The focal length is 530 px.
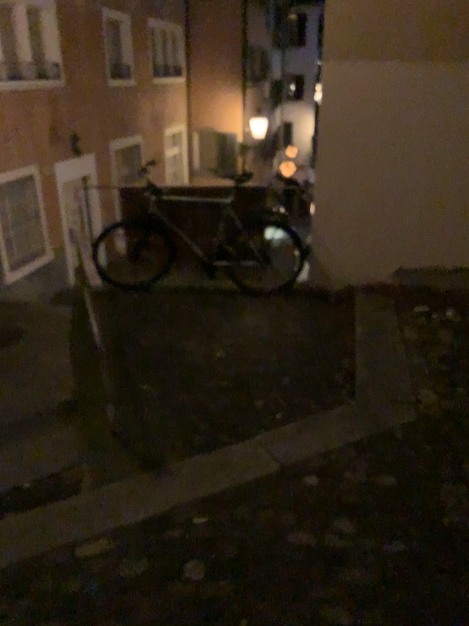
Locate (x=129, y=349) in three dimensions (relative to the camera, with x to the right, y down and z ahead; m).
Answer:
(-0.73, 0.30, 3.68)

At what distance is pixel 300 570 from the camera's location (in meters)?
1.82

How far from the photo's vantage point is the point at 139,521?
2068 mm

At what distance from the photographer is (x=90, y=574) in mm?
1824

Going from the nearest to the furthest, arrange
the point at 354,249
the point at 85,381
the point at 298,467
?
the point at 298,467 < the point at 85,381 < the point at 354,249

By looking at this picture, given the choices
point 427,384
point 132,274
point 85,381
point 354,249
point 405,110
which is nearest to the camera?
point 427,384

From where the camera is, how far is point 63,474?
97.8 inches

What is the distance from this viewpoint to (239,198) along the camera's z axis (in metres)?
4.57

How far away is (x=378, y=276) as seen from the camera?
174 inches

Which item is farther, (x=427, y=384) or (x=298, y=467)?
(x=427, y=384)

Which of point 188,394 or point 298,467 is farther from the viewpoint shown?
point 188,394

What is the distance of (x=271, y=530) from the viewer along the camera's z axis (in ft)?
6.54

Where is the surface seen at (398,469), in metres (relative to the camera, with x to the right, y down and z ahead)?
(0.72, 0.72, 2.31)

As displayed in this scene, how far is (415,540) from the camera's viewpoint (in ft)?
6.31

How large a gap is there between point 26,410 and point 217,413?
2.18m

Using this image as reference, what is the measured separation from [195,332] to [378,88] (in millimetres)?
2253

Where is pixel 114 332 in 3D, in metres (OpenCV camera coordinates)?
(-0.88, 0.20, 3.92)

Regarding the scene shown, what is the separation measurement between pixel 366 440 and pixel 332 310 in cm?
185

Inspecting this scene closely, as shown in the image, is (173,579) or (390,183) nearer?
(173,579)

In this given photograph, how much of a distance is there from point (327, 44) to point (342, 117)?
52cm

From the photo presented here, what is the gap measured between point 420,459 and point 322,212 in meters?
2.43

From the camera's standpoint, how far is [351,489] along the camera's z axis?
2191 millimetres

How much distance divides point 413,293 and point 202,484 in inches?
105
